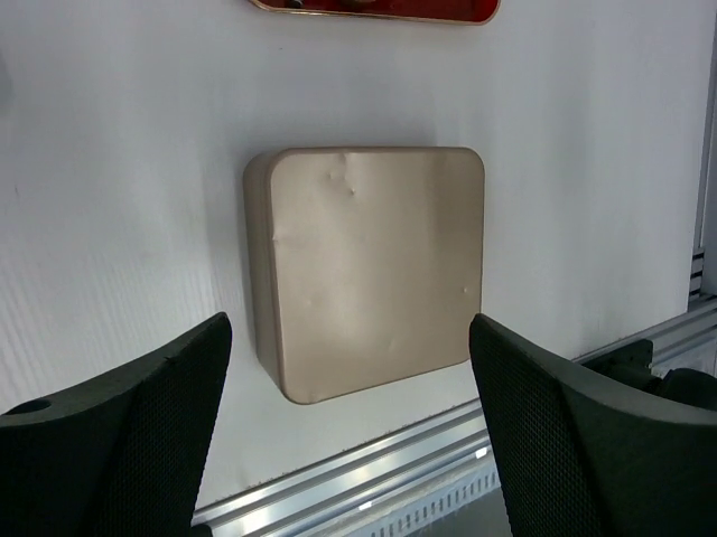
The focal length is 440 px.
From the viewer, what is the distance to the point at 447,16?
382 mm

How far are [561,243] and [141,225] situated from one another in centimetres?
43.8

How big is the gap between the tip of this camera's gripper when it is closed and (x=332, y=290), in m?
0.162

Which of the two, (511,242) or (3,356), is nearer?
(3,356)

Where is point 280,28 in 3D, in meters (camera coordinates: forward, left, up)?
(0.328, 0.059, 0.183)

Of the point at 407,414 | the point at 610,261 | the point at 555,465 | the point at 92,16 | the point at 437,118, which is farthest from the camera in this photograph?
the point at 610,261

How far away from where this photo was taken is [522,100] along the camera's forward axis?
44.6 centimetres

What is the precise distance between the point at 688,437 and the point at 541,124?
472mm

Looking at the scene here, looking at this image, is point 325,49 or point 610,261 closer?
point 325,49

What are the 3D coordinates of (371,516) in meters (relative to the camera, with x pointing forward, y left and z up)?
(0.452, -0.012, -0.254)

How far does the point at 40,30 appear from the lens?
26.5 centimetres

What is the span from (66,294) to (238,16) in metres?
0.229

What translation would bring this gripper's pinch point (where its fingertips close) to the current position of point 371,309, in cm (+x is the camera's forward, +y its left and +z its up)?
(17.9, -1.2, -1.0)

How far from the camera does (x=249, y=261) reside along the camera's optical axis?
34.8cm

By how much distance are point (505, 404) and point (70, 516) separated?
0.097m

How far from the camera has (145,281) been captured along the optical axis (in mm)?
317

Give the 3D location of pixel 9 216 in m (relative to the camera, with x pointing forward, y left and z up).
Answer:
(0.274, 0.221, 0.034)

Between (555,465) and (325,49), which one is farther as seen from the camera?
(325,49)

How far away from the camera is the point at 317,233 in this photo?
29.9 cm

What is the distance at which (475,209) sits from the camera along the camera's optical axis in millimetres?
360

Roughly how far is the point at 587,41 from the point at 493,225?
0.754ft

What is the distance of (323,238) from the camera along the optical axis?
30.1cm

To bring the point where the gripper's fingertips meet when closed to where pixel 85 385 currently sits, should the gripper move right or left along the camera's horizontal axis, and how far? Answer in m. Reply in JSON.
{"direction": "left", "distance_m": 0.049}

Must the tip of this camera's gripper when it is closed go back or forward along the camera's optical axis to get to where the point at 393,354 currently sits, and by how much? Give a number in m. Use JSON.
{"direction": "forward", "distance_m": 0.197}

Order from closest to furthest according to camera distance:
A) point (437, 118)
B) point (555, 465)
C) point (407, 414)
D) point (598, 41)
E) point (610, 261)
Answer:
point (555, 465) → point (437, 118) → point (407, 414) → point (598, 41) → point (610, 261)

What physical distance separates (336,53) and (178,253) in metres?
0.201

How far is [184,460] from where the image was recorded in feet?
0.351
